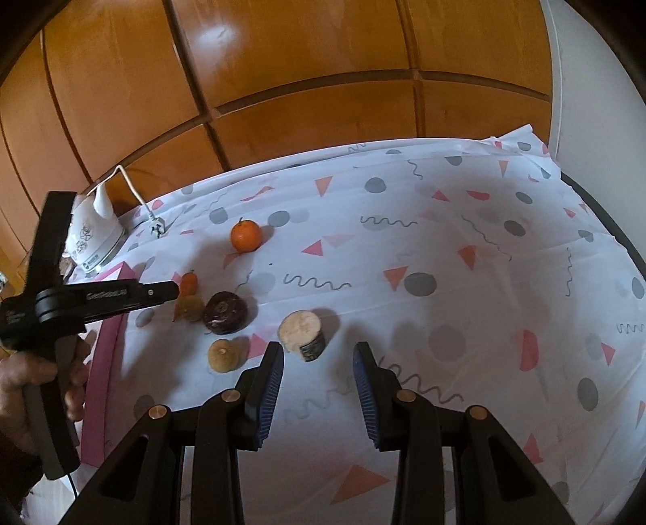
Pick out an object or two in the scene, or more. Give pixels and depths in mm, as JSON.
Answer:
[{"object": "carrot", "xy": [188, 284], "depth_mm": 254}, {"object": "brown fuzzy fruit", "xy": [190, 308], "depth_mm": 222}]

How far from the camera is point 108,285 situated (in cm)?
12.1

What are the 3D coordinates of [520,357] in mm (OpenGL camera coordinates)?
(157, -59, -138)

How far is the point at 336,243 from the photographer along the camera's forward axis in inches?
10.73

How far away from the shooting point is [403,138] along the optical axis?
0.398 meters

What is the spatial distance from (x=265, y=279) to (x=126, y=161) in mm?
480

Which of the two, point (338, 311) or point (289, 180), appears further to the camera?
point (289, 180)

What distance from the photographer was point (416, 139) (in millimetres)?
391

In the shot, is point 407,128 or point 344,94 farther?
point 407,128

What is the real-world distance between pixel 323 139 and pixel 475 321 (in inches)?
15.54

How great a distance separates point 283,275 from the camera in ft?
0.838

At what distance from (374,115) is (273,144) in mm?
195

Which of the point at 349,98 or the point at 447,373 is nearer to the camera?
the point at 447,373

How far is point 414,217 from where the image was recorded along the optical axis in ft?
0.907

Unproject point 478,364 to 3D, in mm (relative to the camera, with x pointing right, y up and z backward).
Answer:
(118, -61, -148)

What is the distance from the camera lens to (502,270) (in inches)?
7.74

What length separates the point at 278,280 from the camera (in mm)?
253

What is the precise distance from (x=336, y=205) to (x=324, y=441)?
0.901 ft
